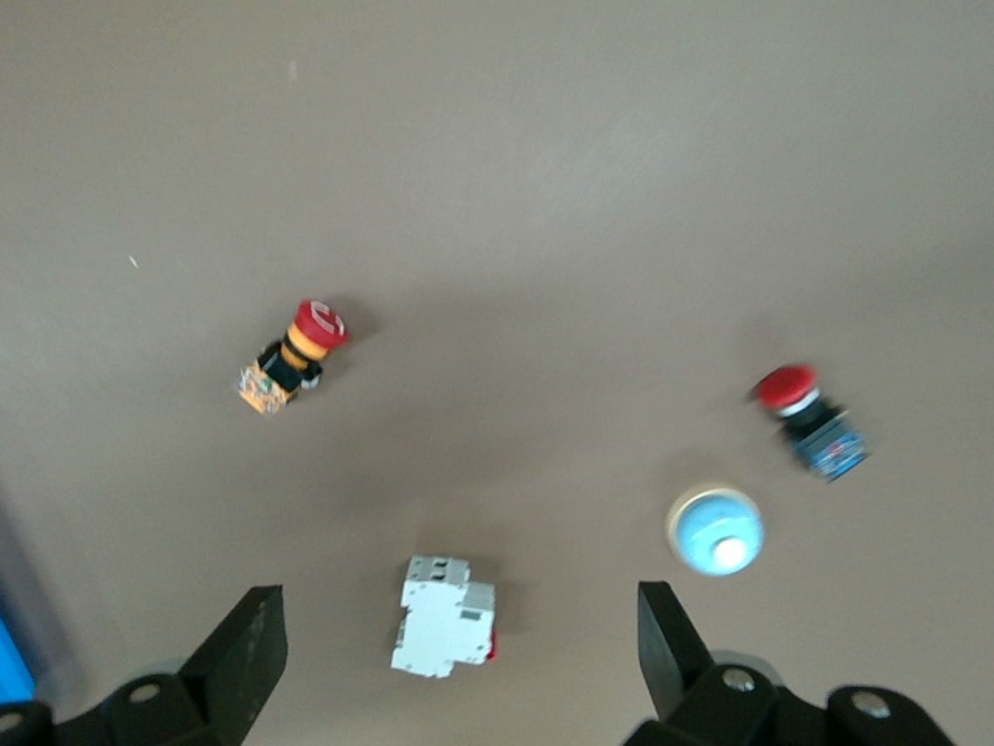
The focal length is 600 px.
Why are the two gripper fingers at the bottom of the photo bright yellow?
They aren't yellow; they're black.
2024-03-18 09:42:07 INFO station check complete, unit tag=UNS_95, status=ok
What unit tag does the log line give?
UNS_95
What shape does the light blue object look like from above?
It looks round, with a smaller bright white spot on it.
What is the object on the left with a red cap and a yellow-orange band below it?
A push button, likely an emergency stop
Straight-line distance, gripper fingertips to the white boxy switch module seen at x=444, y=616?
~286 mm
